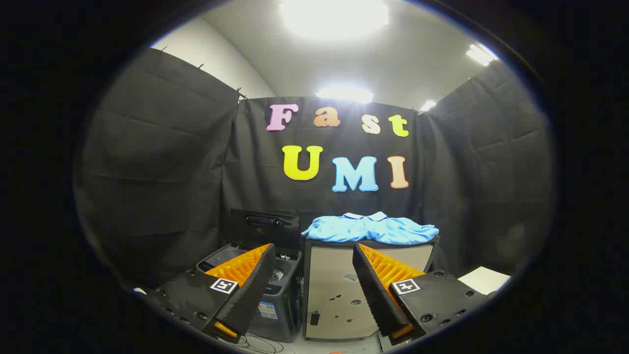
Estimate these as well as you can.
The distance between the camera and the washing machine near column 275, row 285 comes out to 41.9 centimetres.
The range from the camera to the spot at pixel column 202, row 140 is 88.1 centimetres.
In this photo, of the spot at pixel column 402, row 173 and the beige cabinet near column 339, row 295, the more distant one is the spot at pixel column 402, row 173.
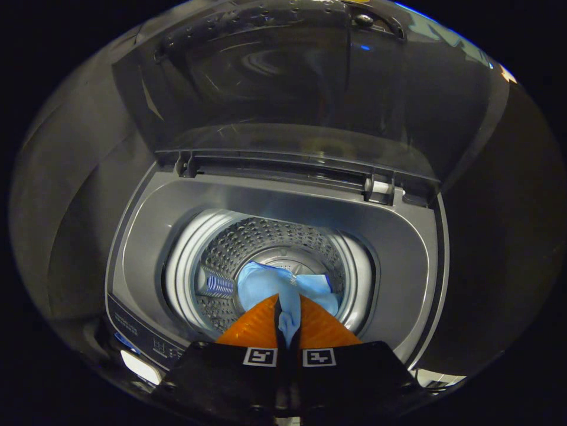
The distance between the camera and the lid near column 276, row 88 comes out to 12.7 centimetres.
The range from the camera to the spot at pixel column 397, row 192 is 16.9 centimetres.
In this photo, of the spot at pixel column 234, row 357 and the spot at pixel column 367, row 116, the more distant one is the spot at pixel column 367, row 116.
